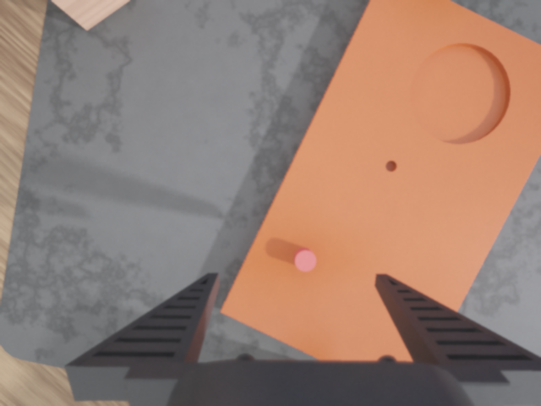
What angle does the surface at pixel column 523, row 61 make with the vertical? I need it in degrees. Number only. 90
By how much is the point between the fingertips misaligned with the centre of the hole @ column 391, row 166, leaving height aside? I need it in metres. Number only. 0.074
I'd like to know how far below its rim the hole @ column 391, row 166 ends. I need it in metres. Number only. 0.004
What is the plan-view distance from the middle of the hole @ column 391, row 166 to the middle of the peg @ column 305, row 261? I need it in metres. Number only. 0.067
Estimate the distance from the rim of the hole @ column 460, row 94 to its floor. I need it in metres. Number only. 0.003
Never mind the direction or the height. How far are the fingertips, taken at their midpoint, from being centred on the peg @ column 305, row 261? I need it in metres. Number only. 0.007
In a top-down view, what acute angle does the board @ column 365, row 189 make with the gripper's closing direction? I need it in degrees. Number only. 64
